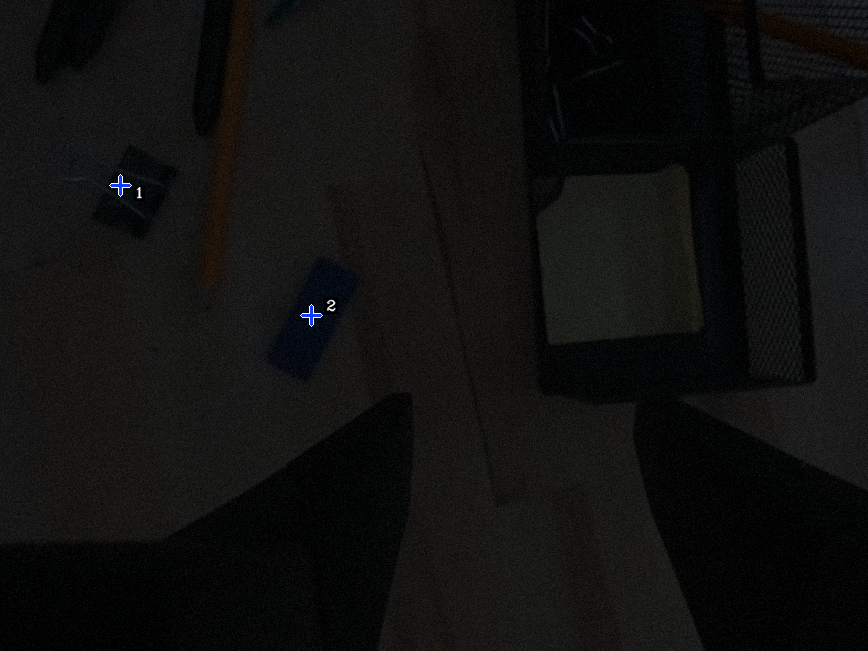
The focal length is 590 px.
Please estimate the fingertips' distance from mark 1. about 21.2 cm
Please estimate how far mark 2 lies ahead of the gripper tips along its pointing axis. about 13.6 cm
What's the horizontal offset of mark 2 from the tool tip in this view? 8.2 cm to the left
